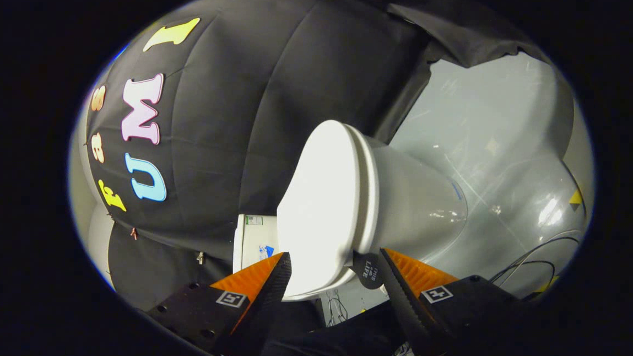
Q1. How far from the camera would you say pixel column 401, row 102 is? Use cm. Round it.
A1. 55

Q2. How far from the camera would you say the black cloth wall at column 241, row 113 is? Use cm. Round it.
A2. 57

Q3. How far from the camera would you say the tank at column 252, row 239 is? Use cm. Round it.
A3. 50

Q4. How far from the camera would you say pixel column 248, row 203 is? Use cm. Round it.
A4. 89

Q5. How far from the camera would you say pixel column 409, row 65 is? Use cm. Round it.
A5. 47

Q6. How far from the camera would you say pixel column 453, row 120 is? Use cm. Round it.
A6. 33

